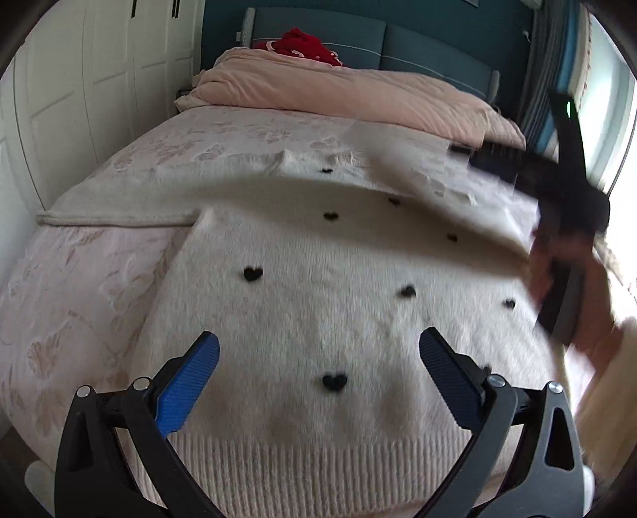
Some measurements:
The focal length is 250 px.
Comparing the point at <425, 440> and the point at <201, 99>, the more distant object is the point at <201, 99>.
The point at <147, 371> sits 6 inches from the camera.
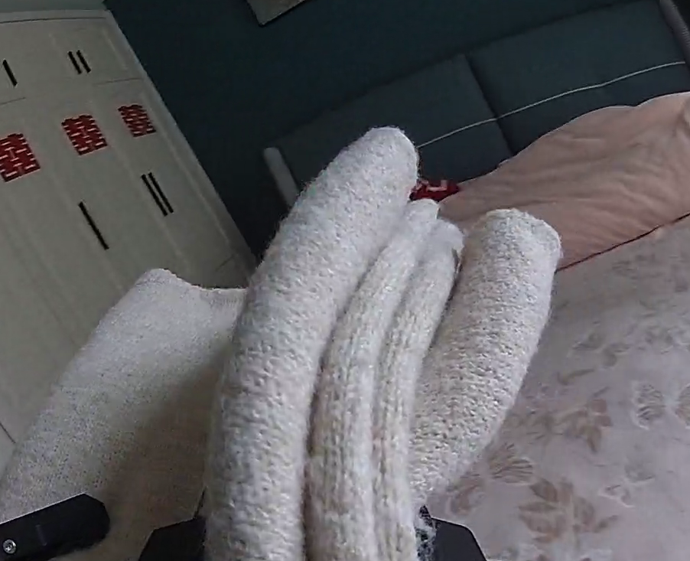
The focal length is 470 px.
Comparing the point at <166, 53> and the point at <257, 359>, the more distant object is the point at <166, 53>.
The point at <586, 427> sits 23 inches from the camera.
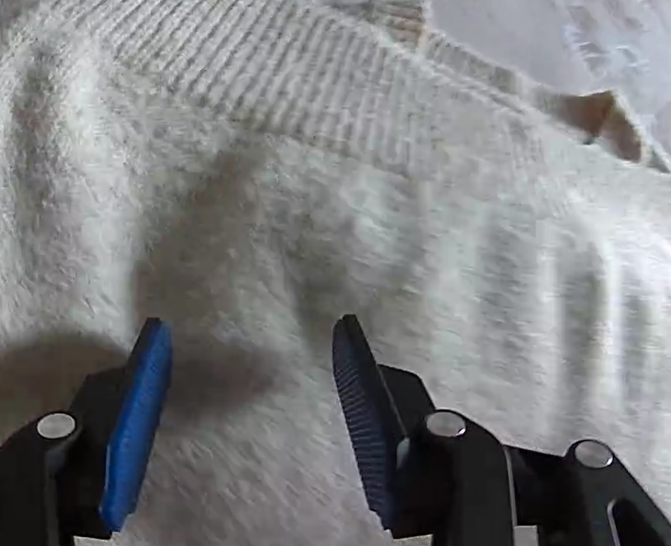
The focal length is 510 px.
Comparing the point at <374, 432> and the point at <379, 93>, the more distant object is the point at <379, 93>.
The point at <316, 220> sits 6 inches from the camera.
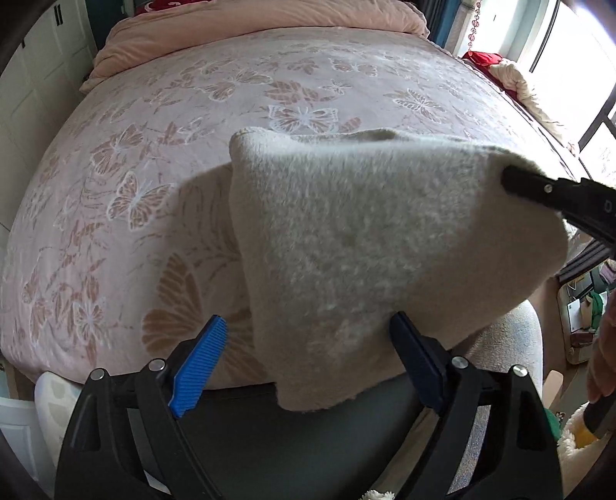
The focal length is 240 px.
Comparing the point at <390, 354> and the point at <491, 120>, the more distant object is the point at <491, 120>.
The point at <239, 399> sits 7 inches from the camera.
